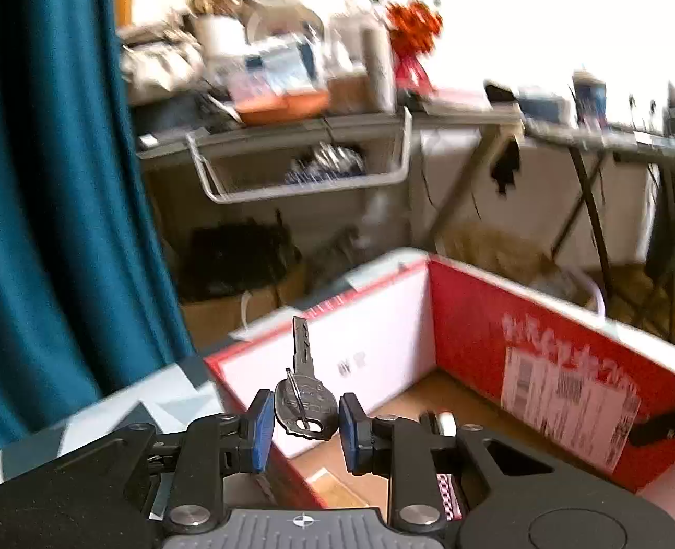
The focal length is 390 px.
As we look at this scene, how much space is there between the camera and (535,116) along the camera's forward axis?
0.74m

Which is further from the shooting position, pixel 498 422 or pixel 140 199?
pixel 140 199

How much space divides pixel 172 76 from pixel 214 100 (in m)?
0.15

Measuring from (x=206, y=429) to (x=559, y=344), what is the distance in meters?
0.27

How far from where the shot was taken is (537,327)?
10.81 inches

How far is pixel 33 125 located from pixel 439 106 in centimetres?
57.6

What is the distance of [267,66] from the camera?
757mm

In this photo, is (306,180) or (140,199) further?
(306,180)

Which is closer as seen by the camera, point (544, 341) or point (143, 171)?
point (544, 341)

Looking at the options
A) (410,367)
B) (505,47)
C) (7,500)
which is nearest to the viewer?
(7,500)

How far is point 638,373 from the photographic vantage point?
0.21 meters

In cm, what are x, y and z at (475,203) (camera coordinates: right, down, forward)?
(49.0, -25.7, 132.4)

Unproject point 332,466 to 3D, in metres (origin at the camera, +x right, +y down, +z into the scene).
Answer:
(-0.002, 0.157, 0.296)

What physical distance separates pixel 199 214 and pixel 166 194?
0.392 feet

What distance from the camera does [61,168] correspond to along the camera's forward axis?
1.105 feet

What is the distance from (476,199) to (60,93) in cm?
127.3

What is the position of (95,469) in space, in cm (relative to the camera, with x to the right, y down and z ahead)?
(-5.0, 4.0, 6.2)

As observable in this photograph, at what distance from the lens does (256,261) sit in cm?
95.2

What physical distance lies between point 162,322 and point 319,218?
706 millimetres

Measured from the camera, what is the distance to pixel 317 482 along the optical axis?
0.922 ft

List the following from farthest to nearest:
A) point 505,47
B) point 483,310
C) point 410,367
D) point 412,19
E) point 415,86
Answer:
1. point 505,47
2. point 412,19
3. point 415,86
4. point 410,367
5. point 483,310

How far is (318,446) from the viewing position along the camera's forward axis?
314mm

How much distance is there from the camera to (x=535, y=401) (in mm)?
287
